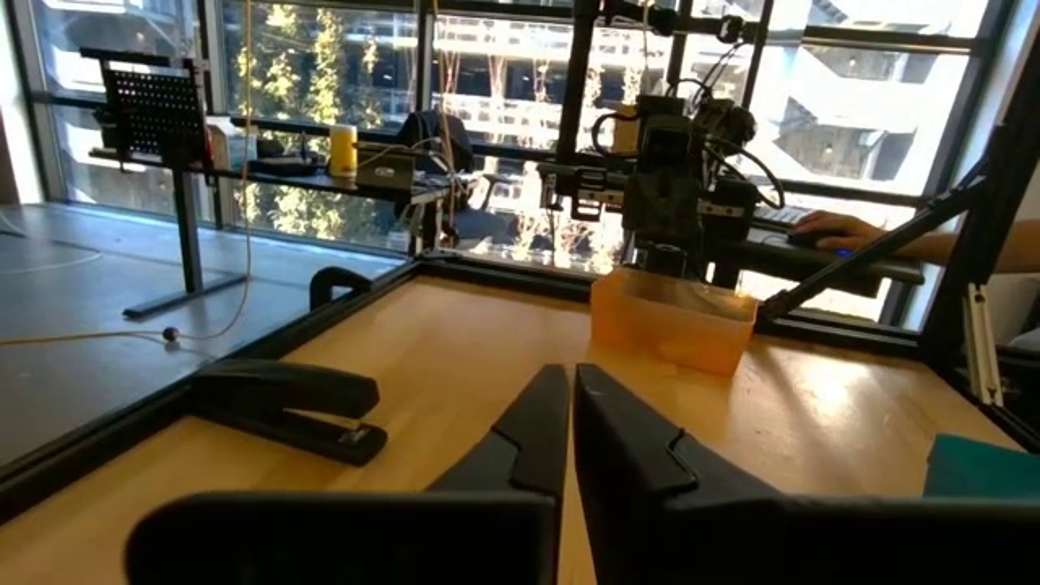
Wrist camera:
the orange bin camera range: 58.9 centimetres
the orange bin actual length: 17.7 centimetres
